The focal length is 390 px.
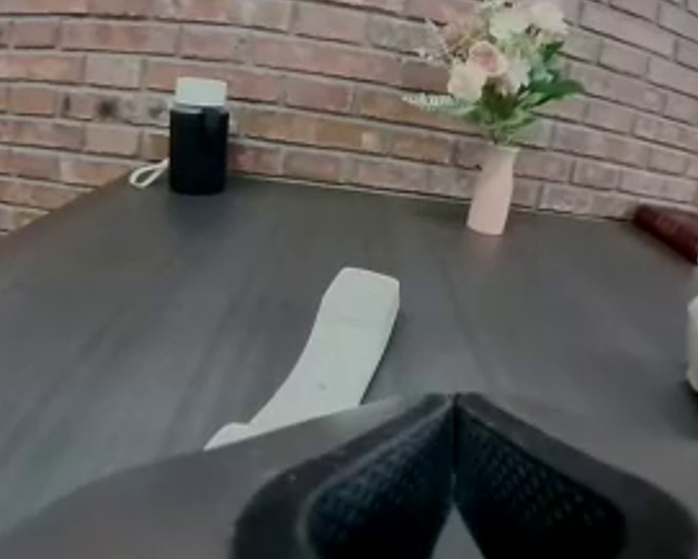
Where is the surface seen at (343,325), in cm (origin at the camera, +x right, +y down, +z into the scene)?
(-0.4, 3.0, 25.6)

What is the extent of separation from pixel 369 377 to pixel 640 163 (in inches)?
28.77

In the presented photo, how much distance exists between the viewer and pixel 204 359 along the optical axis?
0.267 m

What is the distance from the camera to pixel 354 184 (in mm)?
653

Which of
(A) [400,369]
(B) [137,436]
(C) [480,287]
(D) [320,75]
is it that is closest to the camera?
(B) [137,436]

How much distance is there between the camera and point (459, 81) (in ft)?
1.171

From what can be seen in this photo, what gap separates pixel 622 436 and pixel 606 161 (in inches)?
29.16

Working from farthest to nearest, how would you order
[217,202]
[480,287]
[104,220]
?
1. [217,202]
2. [104,220]
3. [480,287]

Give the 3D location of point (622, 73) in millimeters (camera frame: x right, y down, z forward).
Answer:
(500, -375, 531)

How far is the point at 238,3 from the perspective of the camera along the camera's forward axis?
1.712ft

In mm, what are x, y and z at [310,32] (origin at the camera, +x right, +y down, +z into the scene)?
(-77, -382, 539)

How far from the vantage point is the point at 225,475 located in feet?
0.255

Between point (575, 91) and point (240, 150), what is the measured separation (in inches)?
21.37

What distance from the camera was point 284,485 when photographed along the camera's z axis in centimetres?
7.4

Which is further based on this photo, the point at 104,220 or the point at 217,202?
the point at 217,202

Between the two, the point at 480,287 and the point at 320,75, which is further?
the point at 320,75

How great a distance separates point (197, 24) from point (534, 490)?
27.79 inches

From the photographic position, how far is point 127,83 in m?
0.585

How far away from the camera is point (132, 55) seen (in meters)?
0.563

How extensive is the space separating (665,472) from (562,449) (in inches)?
0.85

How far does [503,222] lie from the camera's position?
0.527 meters

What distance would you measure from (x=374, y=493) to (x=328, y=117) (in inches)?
23.83

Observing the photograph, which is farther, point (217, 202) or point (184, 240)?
point (217, 202)
